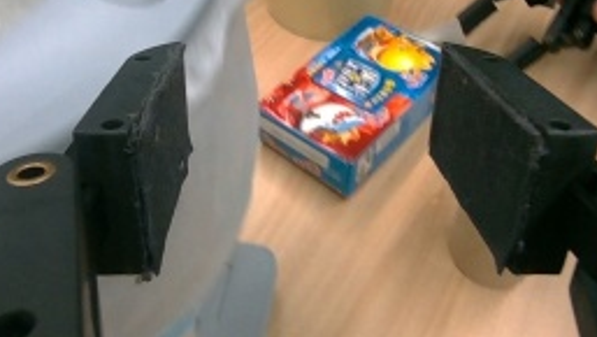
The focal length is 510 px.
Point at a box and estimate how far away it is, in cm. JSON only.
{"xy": [349, 105], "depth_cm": 39.2}
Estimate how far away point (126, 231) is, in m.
0.079
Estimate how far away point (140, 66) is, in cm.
9.6
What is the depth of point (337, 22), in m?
0.504
